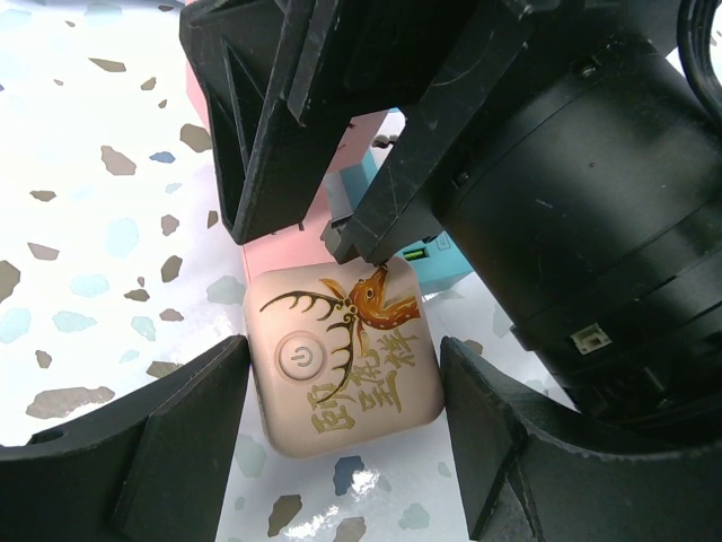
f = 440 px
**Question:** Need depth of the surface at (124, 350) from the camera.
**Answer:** around 194 mm

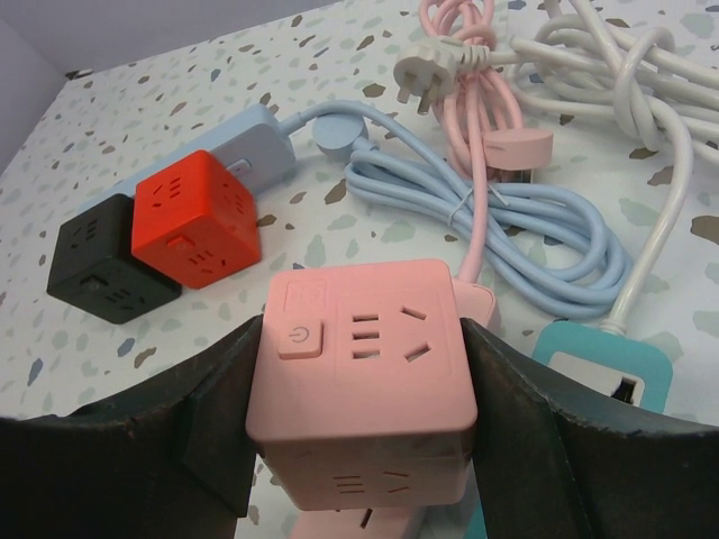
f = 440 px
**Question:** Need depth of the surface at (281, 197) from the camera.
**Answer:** around 332 mm

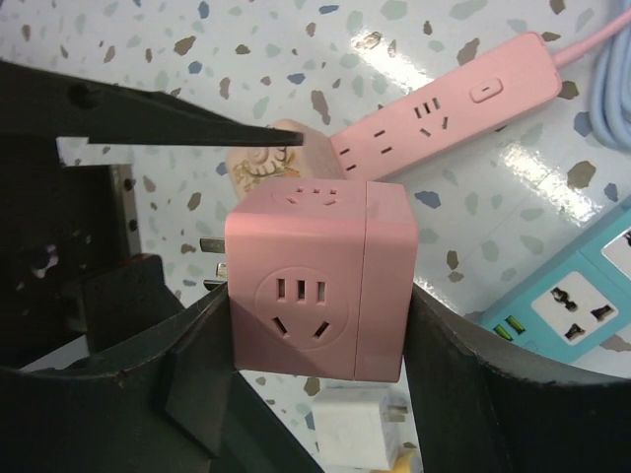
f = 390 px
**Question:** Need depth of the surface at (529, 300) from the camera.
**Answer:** around 237 mm

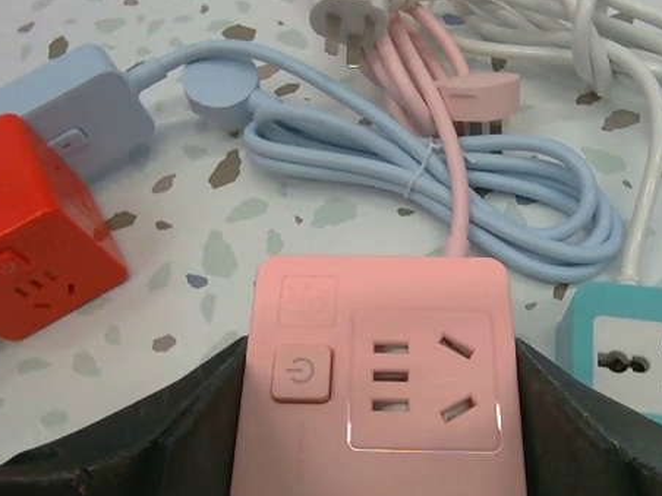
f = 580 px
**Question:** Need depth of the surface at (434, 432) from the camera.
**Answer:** around 114 mm

